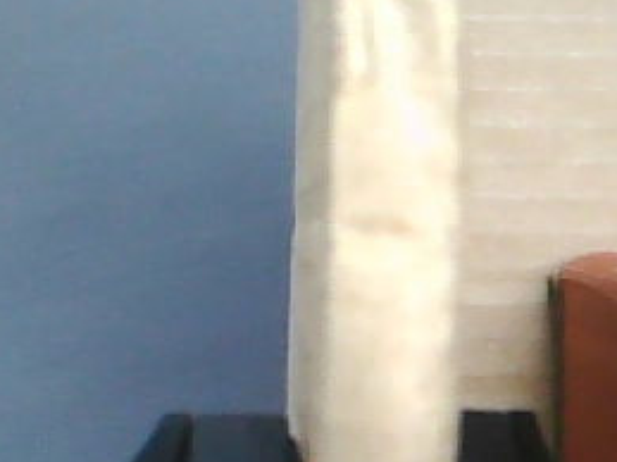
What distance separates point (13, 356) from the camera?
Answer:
About 52.9 cm.
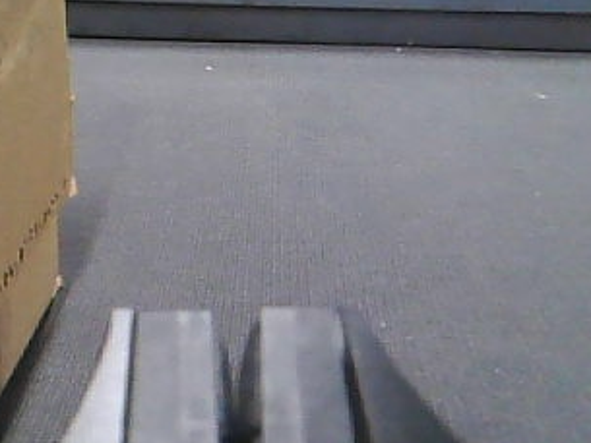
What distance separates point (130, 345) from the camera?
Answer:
About 10.4 cm.
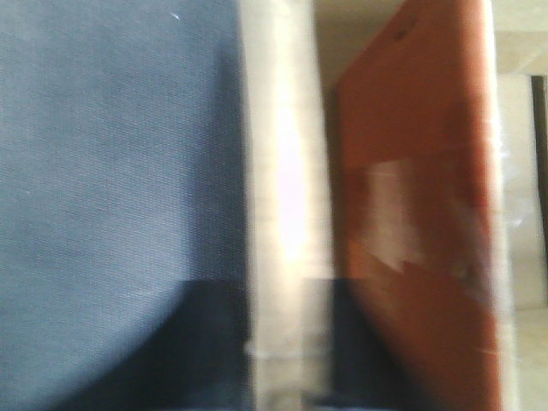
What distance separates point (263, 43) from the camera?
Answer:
About 15.0 cm.
